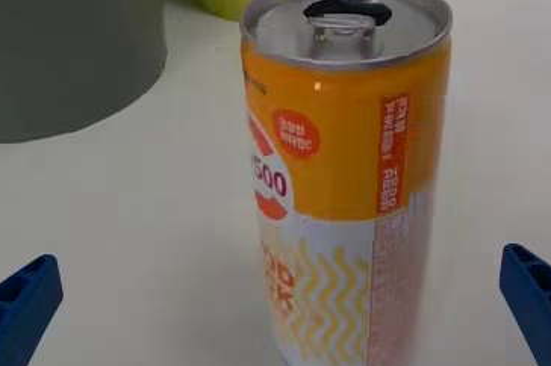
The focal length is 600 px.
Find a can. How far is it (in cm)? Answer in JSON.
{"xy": [347, 103], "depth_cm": 13.1}
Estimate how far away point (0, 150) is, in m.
0.331
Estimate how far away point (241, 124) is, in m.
0.339
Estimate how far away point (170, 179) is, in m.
0.301
